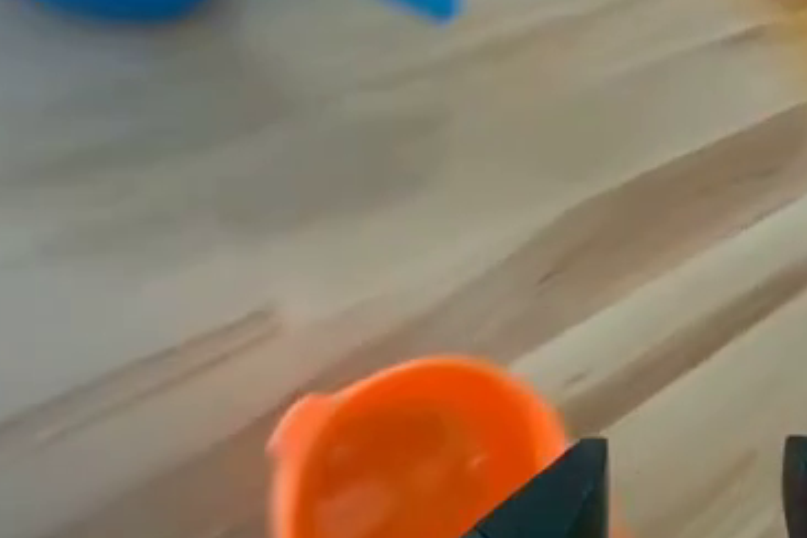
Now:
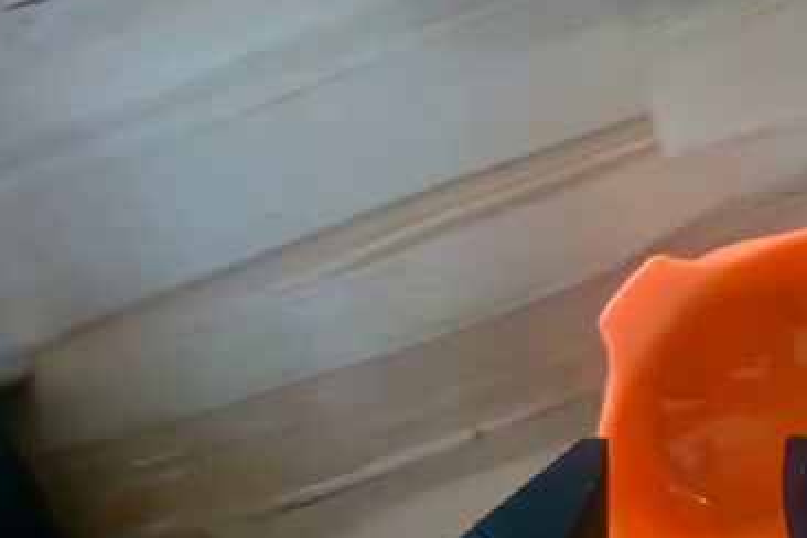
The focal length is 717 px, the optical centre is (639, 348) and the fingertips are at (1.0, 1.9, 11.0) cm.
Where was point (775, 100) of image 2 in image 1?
[362, 285]
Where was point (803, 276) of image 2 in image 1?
[404, 397]
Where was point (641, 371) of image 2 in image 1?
[304, 480]
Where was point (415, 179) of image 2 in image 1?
[82, 373]
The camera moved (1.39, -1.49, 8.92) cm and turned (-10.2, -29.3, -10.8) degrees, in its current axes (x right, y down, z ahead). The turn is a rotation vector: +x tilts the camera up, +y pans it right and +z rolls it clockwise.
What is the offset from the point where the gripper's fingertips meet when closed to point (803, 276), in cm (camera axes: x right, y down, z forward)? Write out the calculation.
Match in image 1: (404, 397)
Lens distortion: small
Corrected for the turn = (404, 397) rotated by (10.2, 29.3, 10.8) degrees = (786, 258)
Shift in y = 258 − 276 = -18 px
Pixels from centre = 258 − 348 = -90 px
Depth = (focal length × move down − pixels from centre × move ahead) ÷ shift = (717 × (-1.49) − (-90) × 8.92) ÷ (-18) = (-1068.33 − (-802.8)) ÷ (-18) = -265.53 ÷ (-18) = 14.8 cm
Right of the camera = (x − centre x) × depth ÷ focal length = (803 − 639) × 14.8 ÷ 717 = 3.4 cm
Down from the camera = (y − centre y) × depth ÷ focal length = (276 − 348) × 14.8 ÷ 717 = -1.5 cm
Offset = (right, down, depth) − fingertips = (3.4, -1.5, 14.8) − (1.0, 1.9, 11.0) = (2.4, -3.4, 3.8) cm
Between the fingers? no
